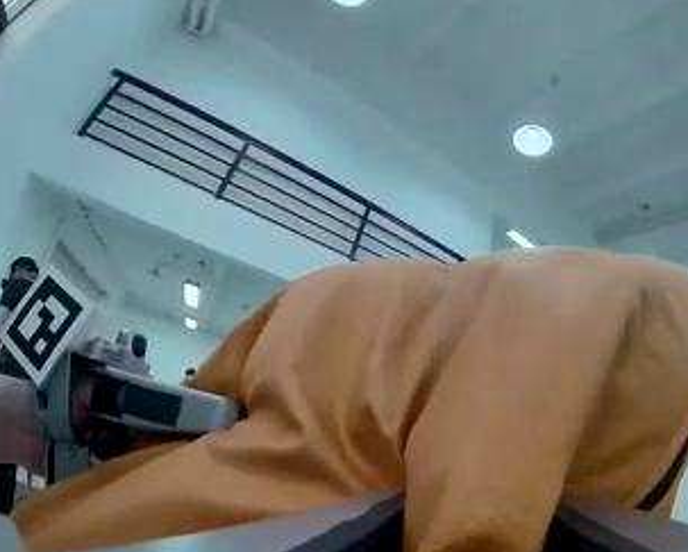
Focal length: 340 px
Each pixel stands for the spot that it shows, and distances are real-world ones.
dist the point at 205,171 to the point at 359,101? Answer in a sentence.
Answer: The Euclidean distance from the point at 205,171 to the point at 359,101 measures 7 feet.
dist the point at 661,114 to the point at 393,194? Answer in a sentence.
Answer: The Euclidean distance from the point at 661,114 to the point at 393,194 measures 14 feet.
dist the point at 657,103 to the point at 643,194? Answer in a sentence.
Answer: The Euclidean distance from the point at 657,103 to the point at 643,194 measures 7 feet.
